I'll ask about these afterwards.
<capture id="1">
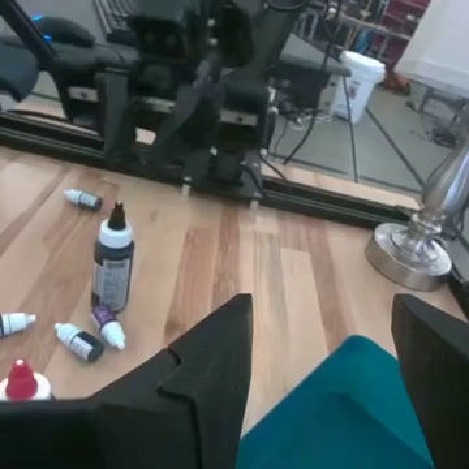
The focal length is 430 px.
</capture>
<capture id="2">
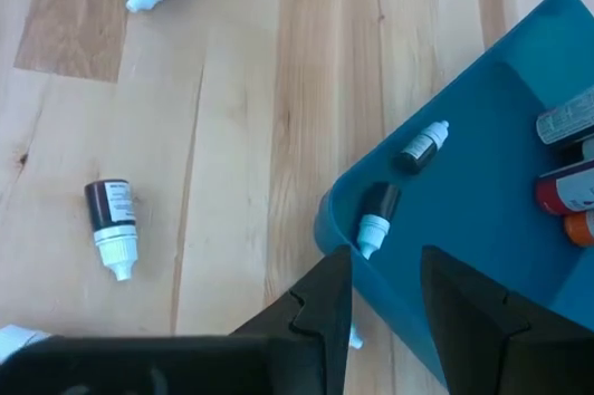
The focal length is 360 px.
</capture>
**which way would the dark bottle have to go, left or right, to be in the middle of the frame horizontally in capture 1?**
right

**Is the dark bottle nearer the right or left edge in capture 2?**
right

